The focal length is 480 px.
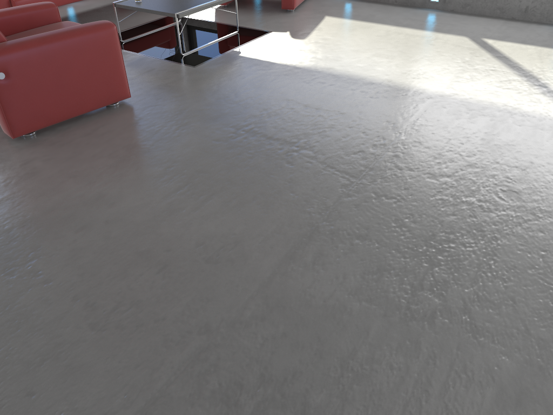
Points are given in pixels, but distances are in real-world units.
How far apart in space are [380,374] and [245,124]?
2.37m

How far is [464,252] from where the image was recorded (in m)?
2.51

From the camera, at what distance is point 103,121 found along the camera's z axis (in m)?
3.85

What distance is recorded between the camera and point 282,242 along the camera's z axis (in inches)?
102

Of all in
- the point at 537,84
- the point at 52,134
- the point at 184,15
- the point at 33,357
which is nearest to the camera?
the point at 33,357

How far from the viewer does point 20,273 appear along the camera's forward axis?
244 centimetres

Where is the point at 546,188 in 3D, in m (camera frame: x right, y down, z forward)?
(1.68, -0.12, 2.97)

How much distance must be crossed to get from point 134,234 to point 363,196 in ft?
4.49

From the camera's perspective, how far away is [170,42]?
5486mm

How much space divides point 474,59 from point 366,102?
1.62 m

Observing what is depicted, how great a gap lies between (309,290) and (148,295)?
0.77m

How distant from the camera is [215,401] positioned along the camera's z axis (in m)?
1.84

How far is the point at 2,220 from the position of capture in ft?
9.20

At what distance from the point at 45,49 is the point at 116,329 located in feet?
7.65

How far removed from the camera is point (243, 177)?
10.3 ft

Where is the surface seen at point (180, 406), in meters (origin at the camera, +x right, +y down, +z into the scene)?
(-0.37, 0.76, 1.83)

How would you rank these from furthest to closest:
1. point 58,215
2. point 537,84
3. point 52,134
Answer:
1. point 537,84
2. point 52,134
3. point 58,215

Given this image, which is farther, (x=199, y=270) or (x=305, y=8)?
(x=305, y=8)

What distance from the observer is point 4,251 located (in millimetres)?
2575

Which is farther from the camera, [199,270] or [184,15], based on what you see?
[184,15]

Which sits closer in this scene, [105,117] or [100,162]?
[100,162]

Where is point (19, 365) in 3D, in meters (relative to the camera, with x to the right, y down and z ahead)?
(-1.07, 0.65, 1.99)

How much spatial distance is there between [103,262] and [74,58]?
6.27 feet
